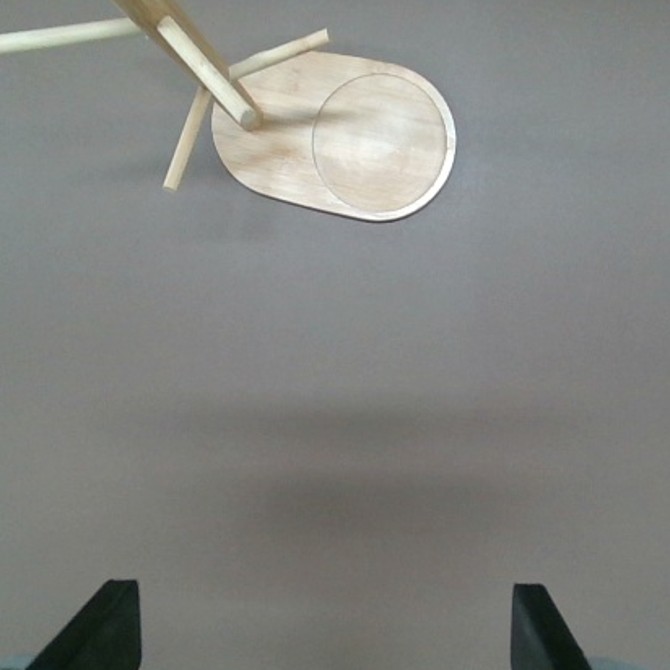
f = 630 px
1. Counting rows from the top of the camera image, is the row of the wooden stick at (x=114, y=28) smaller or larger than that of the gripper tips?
smaller
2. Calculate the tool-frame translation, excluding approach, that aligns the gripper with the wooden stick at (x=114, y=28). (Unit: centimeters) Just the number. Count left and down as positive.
[12.6, -22.3]
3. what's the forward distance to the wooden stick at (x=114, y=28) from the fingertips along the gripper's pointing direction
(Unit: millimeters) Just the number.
191
